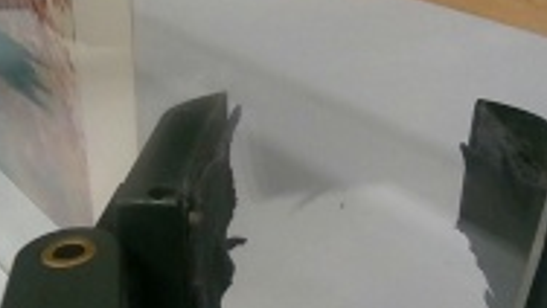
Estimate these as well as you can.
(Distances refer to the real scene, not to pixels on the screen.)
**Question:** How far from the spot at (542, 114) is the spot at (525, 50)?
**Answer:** 7 mm

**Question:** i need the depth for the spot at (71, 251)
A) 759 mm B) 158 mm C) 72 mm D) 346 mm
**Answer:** C) 72 mm

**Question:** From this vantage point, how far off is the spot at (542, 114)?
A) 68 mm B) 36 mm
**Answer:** A) 68 mm

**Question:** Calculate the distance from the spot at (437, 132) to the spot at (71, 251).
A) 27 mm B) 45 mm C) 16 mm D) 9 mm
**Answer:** B) 45 mm

